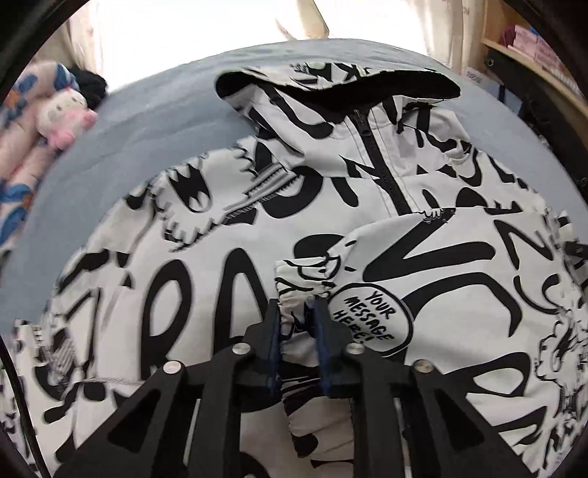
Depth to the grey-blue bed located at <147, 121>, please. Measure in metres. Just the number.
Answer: 0.274
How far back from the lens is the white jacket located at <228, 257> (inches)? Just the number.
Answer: 5.5
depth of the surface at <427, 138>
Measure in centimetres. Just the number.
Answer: 18.4
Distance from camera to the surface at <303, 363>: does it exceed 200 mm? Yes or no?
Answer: no
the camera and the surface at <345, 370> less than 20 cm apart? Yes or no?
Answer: yes
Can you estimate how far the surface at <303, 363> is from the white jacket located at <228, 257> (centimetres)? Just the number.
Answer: 7.9
